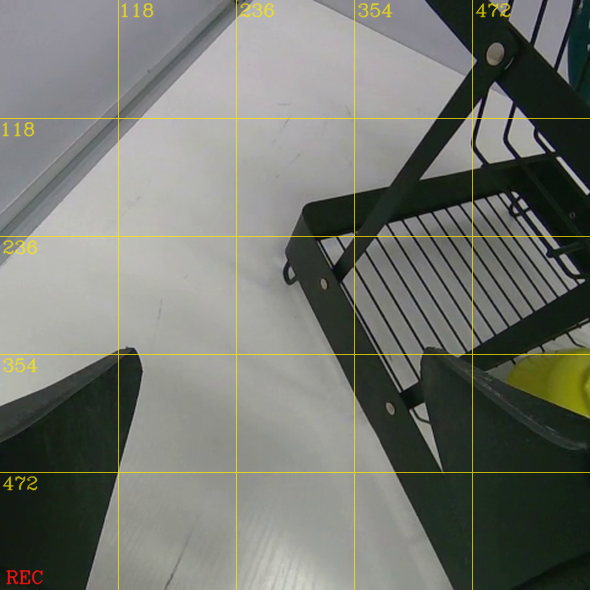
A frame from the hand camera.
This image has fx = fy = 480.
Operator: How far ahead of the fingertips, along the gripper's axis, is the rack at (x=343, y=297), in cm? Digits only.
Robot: 12.6
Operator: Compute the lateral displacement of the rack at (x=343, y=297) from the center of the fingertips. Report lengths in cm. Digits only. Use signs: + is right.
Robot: 4.1
